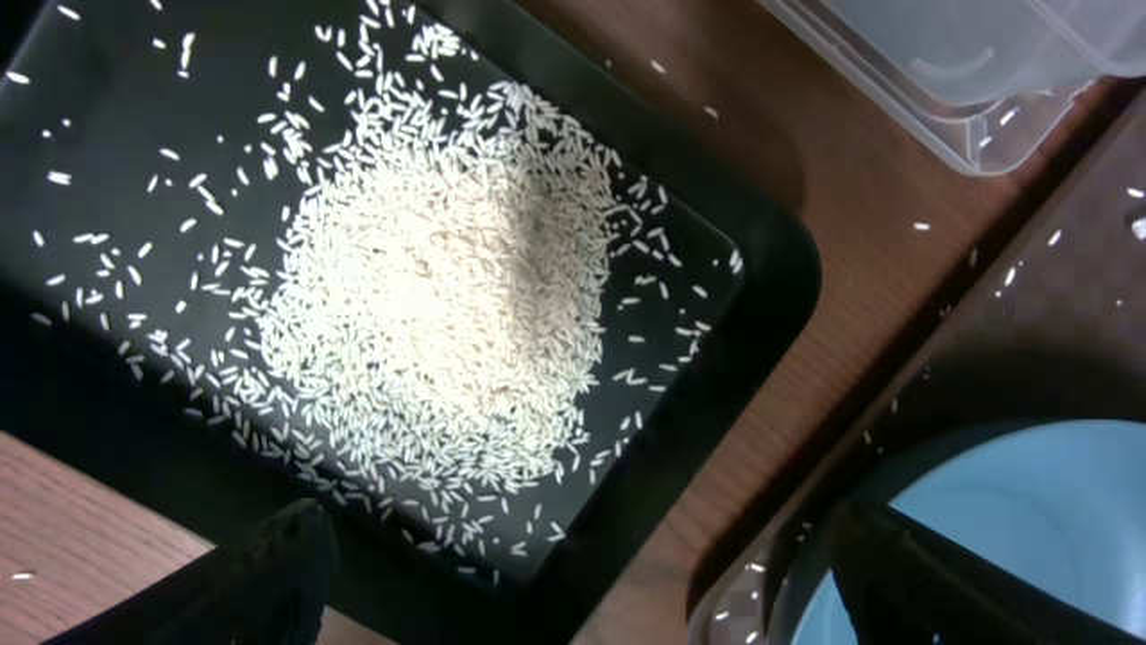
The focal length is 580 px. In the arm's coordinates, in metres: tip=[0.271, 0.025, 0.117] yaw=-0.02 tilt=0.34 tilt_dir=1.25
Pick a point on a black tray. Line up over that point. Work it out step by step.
Black tray: pixel (101, 420)
Where the gripper would land: (540, 370)
Offset right in the picture ≈ -0.148 m
Offset up in the picture ≈ -0.013 m
Picture right, in the arm's axes = (cos(yaw), sin(yaw)) = (cos(-0.02), sin(-0.02)) = (1.000, -0.020)
Picture up, in the arm's axes = (-sin(yaw), cos(yaw)) = (0.020, 1.000)
Move = offset right × picture right + offset up × picture up = -0.148 × (1.000, -0.020) + (-0.013) × (0.020, 1.000) = (-0.148, -0.010) m
Goal = tip + move = (0.271, 0.025) + (-0.148, -0.010) = (0.123, 0.015) m
Length of the move = √((-0.148)² + (-0.010)²) = 0.148 m
Lined up before the move (within 0.02 m)? 0.148 ≥ 0.02, so no
